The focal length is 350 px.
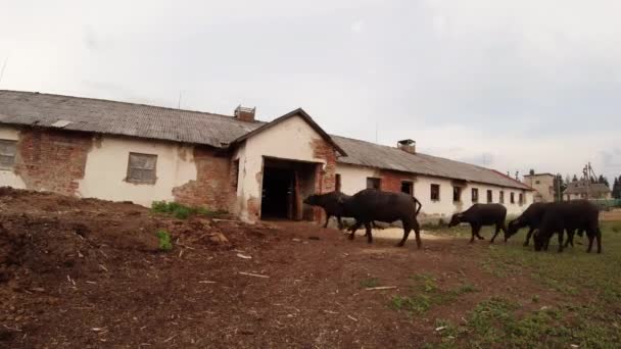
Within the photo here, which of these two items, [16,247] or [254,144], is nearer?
[16,247]

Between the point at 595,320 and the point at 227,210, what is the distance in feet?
39.4

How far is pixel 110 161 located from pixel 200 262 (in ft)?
29.1

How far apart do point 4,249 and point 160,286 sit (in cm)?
255

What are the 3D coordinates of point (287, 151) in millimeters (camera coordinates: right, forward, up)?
(-891, 13562, 891)

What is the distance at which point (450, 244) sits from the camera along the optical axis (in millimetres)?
11883

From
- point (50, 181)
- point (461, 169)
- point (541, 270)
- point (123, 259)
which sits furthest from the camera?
point (461, 169)

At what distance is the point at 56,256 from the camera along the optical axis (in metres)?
5.74

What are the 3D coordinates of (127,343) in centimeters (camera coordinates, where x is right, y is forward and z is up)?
(-196, 374, -181)

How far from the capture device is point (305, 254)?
7871mm

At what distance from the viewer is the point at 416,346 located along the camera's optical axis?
13.1 ft

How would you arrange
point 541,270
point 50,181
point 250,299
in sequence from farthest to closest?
point 50,181
point 541,270
point 250,299

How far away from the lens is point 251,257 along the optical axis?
287 inches

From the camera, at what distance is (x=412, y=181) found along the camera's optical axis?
21.0 m

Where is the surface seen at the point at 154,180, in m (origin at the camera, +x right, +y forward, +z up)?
(-6.10, 13.70, -0.22)

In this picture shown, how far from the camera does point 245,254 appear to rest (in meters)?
7.47

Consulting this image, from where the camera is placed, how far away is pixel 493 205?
1320cm

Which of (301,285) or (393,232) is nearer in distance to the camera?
(301,285)

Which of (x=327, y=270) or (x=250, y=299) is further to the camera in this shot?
(x=327, y=270)

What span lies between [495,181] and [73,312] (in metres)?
31.2

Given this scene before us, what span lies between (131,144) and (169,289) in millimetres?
9996

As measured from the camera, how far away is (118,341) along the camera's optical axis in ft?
12.4

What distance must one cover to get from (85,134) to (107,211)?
4.00m
